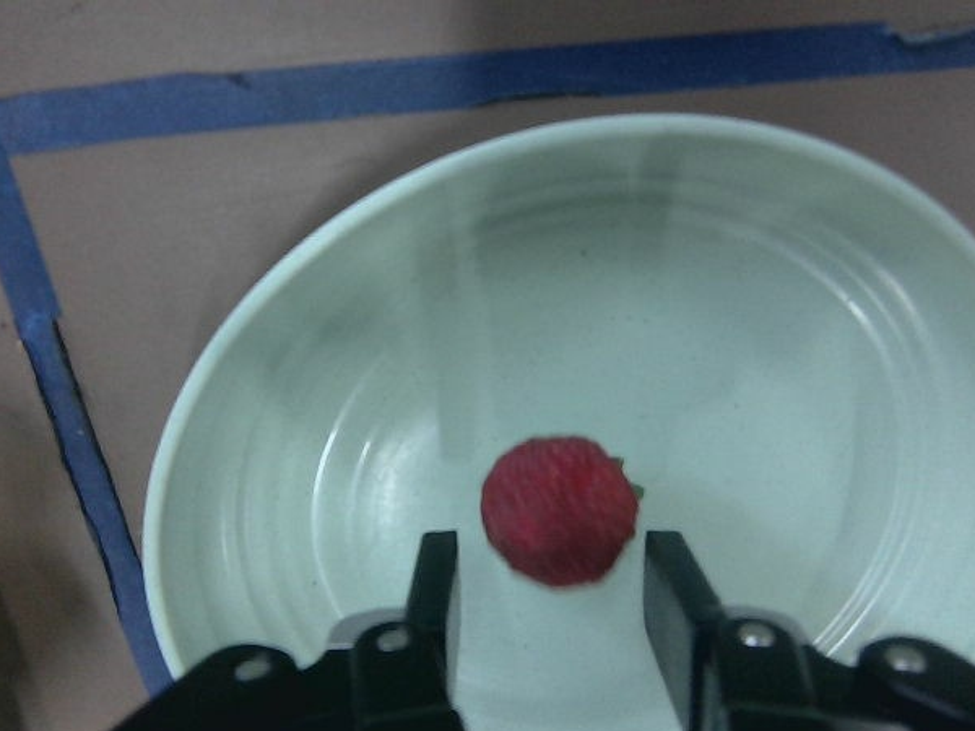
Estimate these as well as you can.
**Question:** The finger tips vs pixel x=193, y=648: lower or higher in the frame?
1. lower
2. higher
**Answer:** 2

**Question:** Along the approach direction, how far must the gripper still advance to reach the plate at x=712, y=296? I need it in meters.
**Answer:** 0.011 meters

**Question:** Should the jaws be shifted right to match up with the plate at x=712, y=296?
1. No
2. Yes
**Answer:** 2

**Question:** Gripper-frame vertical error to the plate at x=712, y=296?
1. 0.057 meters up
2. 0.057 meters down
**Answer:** 1

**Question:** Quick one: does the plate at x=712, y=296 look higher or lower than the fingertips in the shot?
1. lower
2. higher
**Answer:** 2

